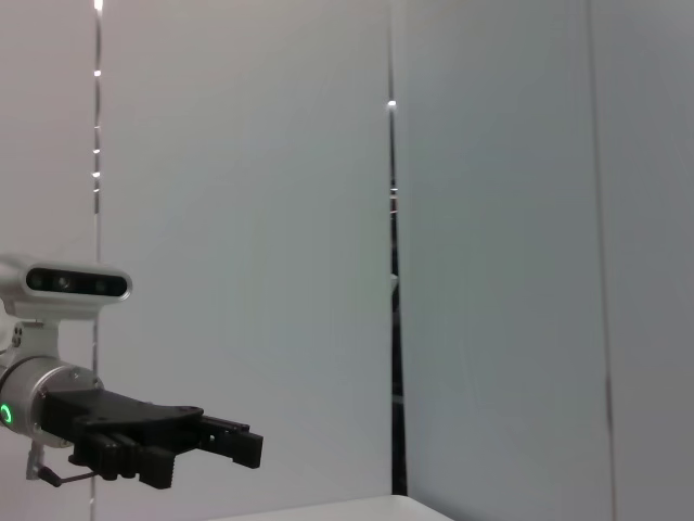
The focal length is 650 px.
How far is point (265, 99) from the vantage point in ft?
2.91

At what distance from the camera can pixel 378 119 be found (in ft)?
3.14

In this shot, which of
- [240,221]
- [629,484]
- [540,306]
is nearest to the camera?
[629,484]

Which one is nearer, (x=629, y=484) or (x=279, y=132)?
(x=629, y=484)

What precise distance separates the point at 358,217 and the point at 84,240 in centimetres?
36.5

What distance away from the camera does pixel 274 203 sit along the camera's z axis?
0.89 metres

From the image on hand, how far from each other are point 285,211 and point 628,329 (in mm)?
468

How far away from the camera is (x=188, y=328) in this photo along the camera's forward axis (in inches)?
32.94

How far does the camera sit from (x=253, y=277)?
0.88m

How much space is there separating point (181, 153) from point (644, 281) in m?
0.56

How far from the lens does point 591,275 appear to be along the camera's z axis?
650mm

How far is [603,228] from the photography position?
63.6 centimetres

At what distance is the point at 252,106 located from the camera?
0.88 metres

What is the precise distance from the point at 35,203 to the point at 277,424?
408mm

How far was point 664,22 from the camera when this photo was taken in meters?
0.57

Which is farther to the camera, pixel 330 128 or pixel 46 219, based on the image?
pixel 330 128

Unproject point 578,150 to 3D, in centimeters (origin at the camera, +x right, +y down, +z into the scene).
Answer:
(22.5, -11.2, 66.2)

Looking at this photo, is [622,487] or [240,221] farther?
[240,221]

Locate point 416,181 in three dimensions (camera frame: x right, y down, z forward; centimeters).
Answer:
(9.0, -11.4, 93.6)

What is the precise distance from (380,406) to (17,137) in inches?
22.93

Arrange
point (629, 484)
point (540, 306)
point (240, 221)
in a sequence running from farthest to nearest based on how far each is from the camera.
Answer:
point (240, 221) > point (540, 306) > point (629, 484)

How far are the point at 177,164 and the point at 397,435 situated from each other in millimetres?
492

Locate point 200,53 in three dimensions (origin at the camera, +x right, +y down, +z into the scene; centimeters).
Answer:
(-19.8, -26.7, 84.9)
